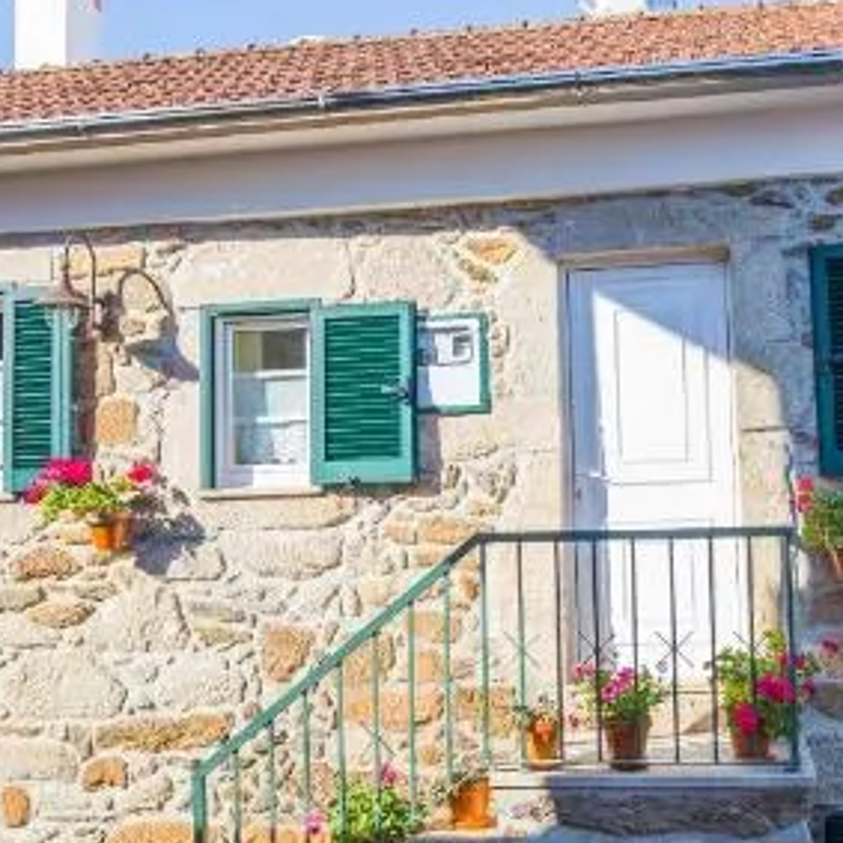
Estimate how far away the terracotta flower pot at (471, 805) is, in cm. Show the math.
Endpoints: (471, 775), (471, 831)
Physical size: about 19.1 cm
Size in pixels = 831 - 775 = 56 px
Focal length: about 1250 px
Distance = focal length * physical size / size in pixels = 1250 * 19.1 / 56 = 426.3 cm
